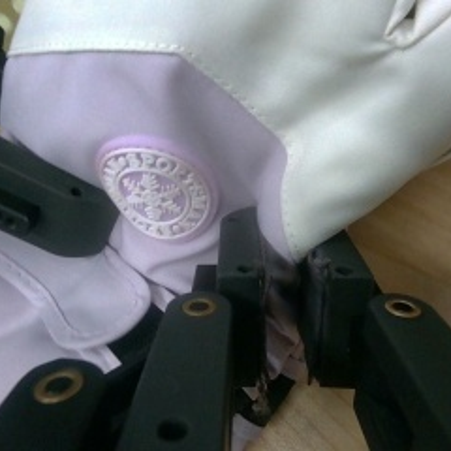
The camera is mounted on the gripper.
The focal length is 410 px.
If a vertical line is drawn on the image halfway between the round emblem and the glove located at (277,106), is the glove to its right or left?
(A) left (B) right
(B) right
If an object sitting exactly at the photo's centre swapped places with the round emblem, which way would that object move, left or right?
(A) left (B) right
(A) left
